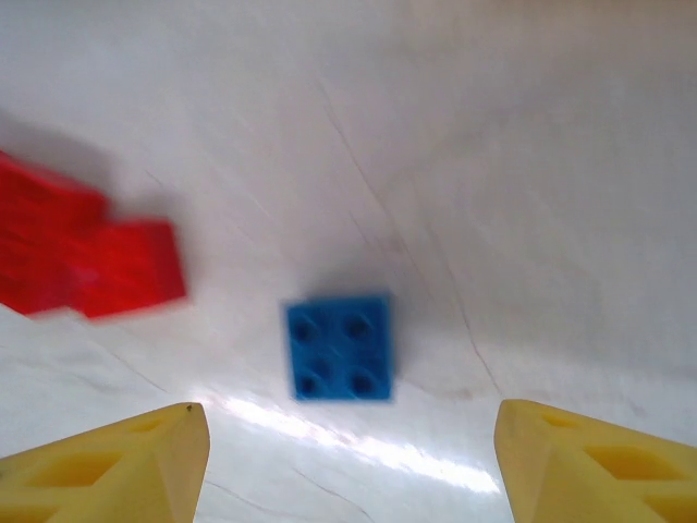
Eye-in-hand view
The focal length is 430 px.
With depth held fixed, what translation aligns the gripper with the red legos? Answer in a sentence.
Correction is 90 millimeters to the left and 8 millimeters up.

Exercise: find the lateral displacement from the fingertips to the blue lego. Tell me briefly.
3 millimeters to the left, approximately.

